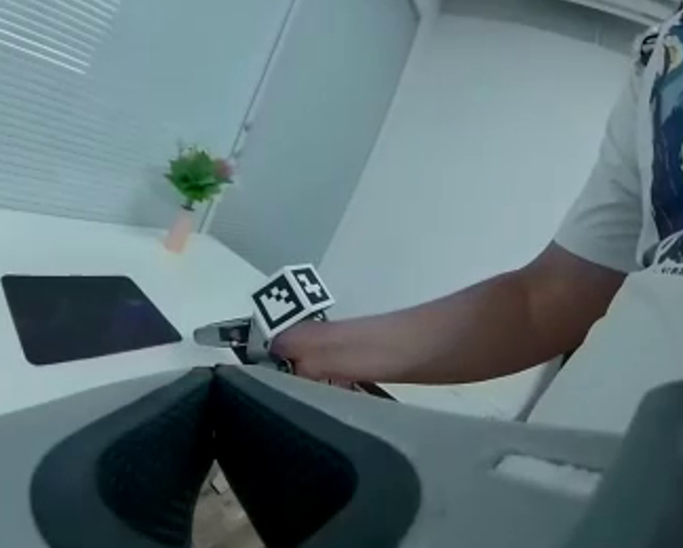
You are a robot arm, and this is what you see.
the spot at column 513, row 237 z distance from camera: 1.94 m
the spot at column 401, row 20 z distance from camera: 1.62 m
the spot at column 372, row 116 z distance from camera: 1.79 m
the spot at column 428, row 230 z distance from camera: 2.02 m
